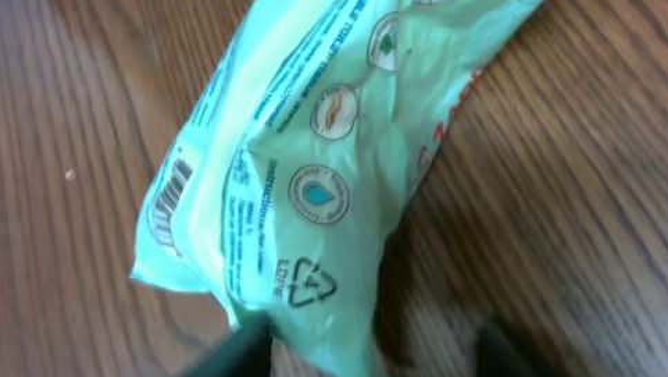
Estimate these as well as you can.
What's the camera depth reading for the barcode?

99 mm.

scale visible?

No.

distance from camera to the spot at (314, 266)?

84 mm.

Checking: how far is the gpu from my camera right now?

I can't see the gpu here.

